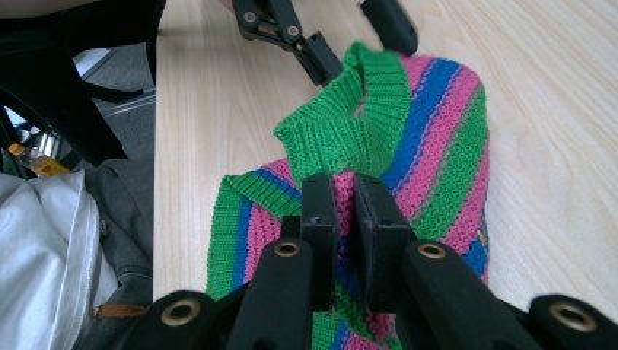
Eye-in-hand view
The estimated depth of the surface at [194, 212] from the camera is 8.4 inches.
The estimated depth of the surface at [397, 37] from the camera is 7.0 inches.
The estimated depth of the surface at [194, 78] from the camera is 11.2 inches.
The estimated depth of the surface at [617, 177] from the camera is 6.9 inches.
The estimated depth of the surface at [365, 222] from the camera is 3.1 inches.
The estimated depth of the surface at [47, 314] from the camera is 9.5 inches.
